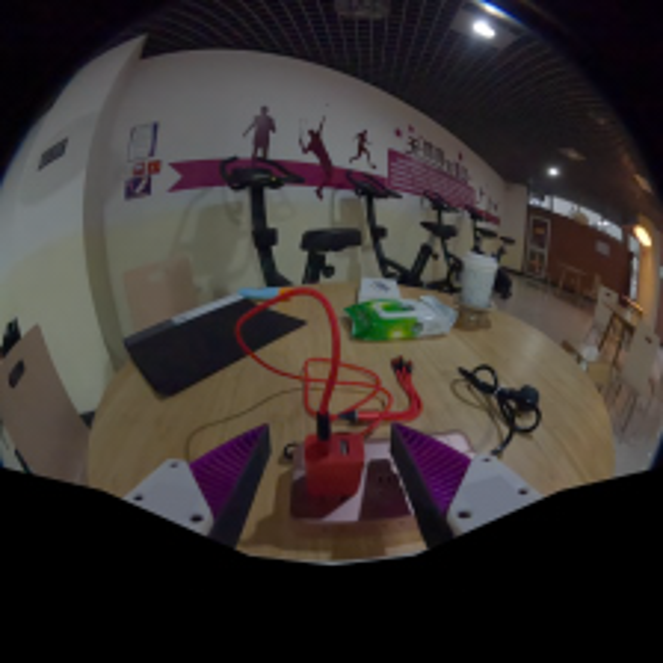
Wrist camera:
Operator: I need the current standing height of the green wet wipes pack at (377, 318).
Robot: 1.8 in
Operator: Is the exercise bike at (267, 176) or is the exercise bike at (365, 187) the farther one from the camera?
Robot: the exercise bike at (365, 187)
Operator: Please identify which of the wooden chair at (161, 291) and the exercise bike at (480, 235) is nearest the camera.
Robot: the wooden chair
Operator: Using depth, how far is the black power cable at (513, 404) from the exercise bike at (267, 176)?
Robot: 61.9 in
